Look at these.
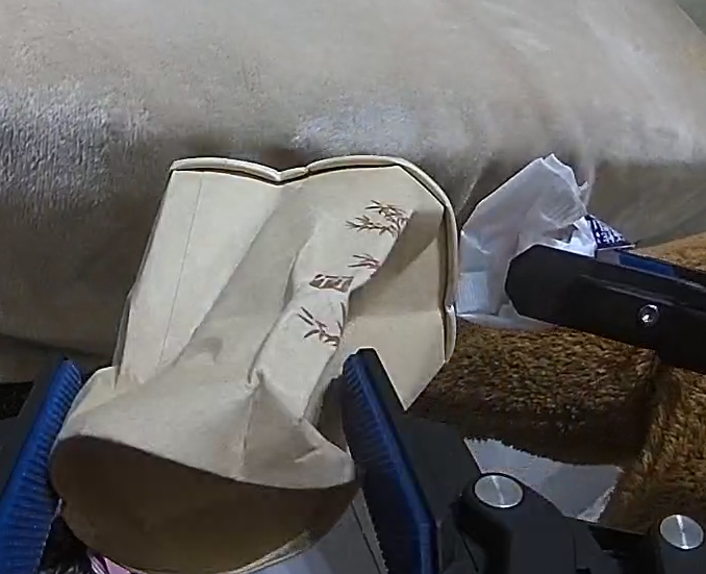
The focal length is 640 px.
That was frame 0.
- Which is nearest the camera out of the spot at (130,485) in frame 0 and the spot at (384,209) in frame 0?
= spot at (130,485) in frame 0
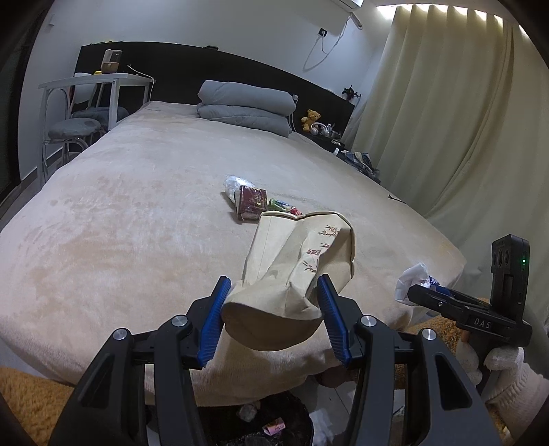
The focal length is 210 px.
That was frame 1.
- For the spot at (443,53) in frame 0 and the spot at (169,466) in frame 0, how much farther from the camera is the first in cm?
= 20.2
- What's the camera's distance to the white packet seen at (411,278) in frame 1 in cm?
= 18.9
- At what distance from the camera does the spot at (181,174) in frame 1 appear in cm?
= 39.0
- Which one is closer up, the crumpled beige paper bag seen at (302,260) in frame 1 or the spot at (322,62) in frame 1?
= crumpled beige paper bag seen at (302,260) in frame 1
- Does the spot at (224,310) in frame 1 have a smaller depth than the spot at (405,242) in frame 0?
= Yep
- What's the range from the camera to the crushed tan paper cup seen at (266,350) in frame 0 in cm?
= 9.7
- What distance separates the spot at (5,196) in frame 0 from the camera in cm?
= 16.3
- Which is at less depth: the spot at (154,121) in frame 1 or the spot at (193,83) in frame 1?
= spot at (154,121) in frame 1
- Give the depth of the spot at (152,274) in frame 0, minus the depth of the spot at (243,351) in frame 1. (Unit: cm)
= -6.4
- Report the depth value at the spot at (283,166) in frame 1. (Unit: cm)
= 68.3
